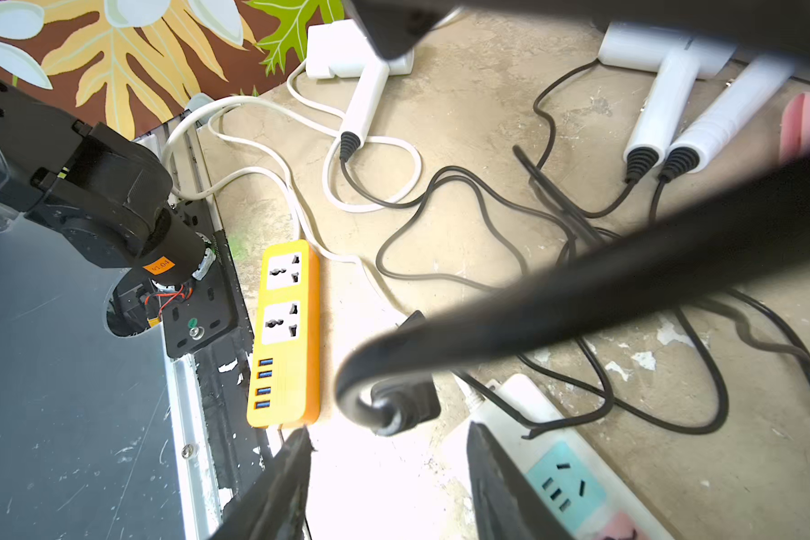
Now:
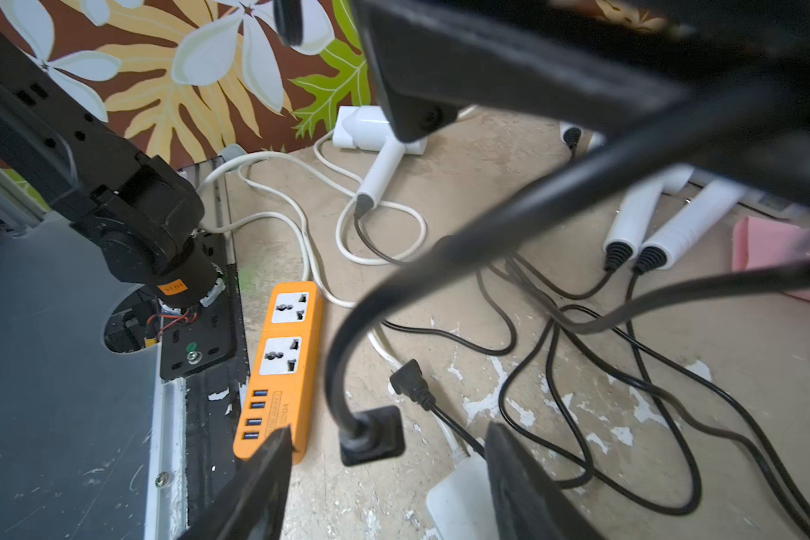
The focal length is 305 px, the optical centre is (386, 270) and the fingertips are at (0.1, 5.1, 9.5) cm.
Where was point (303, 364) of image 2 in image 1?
[304, 328]
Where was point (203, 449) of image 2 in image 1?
[221, 419]
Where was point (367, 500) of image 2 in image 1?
[384, 449]
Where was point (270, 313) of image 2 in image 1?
[264, 279]
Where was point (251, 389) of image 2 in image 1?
[256, 359]
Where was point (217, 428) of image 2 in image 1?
[232, 398]
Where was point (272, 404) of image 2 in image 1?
[279, 372]
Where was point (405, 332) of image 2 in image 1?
[408, 280]
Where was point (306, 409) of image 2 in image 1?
[314, 372]
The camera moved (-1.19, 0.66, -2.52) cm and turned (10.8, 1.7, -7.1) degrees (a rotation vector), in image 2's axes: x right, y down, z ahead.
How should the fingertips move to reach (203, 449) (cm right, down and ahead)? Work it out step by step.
In image 1: (221, 419)
Lens distortion: small, but non-square pixels can throw off triangulation
Depth by eye ~ 26.7 cm
Right of the camera ~ -16.0 cm
Down from the camera ~ 14.6 cm
Offset = (right, down, depth) - fingertips = (-16.0, 14.6, 26.7) - (0.1, 5.1, 9.5) = (-16.1, 9.5, 17.2) cm
Between the fingers? no
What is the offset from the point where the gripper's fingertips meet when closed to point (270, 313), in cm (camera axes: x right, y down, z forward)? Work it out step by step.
In image 1: (264, 279)
Lens distortion: small
Without the rotation = (264, 279) rotated by (-10.8, -1.7, 7.1) degrees = (247, 321)
Shift in x = 247 - 270 = -23 px
Pixels from centre = 247 - 386 = -139 px
Depth = (focal length * move right - pixels from centre * move ahead) / shift = (305 * (-1.19) - (-139) * (-2.52)) / (-23) = (-362.95 - 350.28) / (-23) = -713.23 / (-23) = 31.0 cm
Right of the camera ~ -11.8 cm
Down from the camera ~ 4.0 cm
Offset = (right, down, depth) - fingertips = (-11.8, 4.0, 31.0) - (0.1, 5.1, 9.5) = (-11.9, -1.1, 21.5) cm
Between the fingers? no
